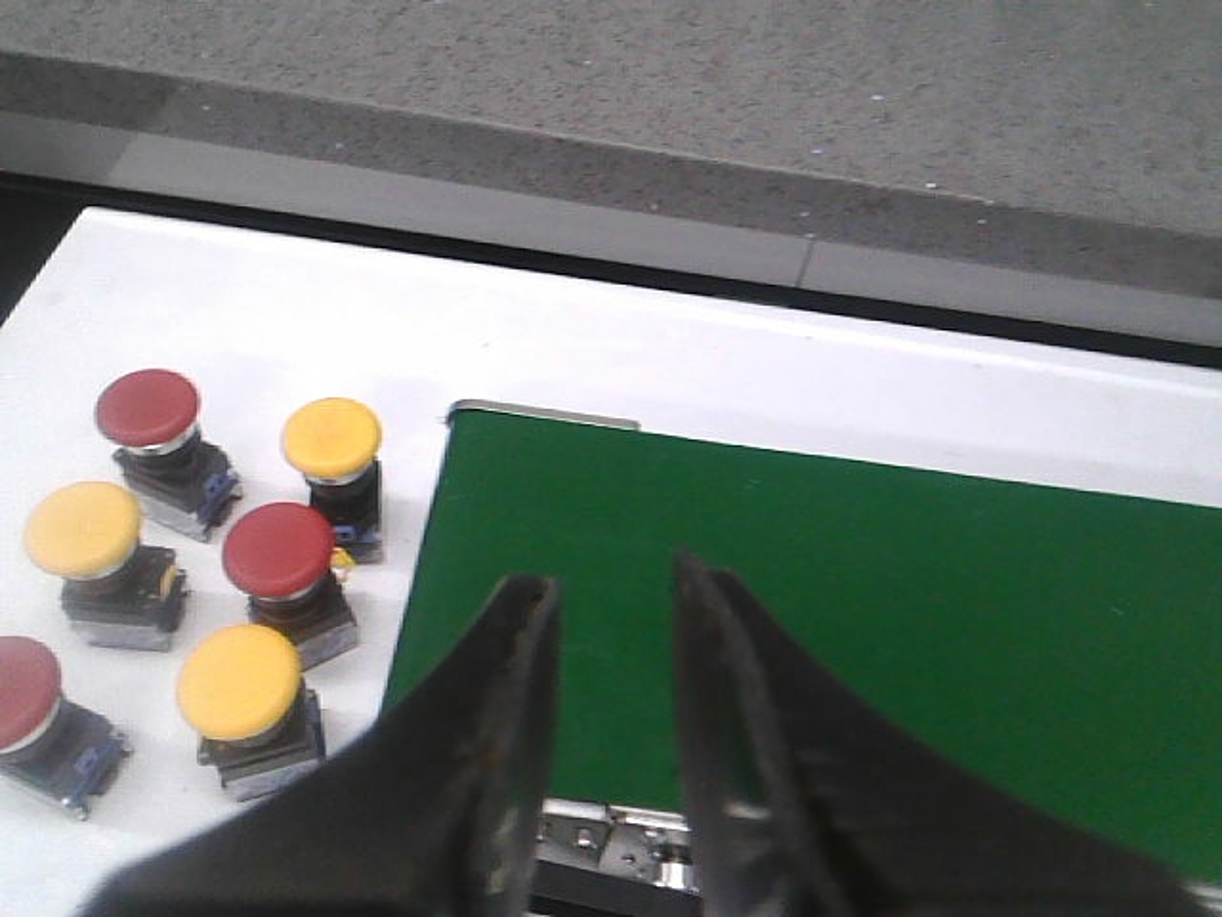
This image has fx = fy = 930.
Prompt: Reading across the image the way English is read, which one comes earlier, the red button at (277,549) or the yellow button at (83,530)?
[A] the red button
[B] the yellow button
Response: [B] the yellow button

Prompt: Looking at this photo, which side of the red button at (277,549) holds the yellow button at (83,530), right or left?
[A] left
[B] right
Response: [A] left

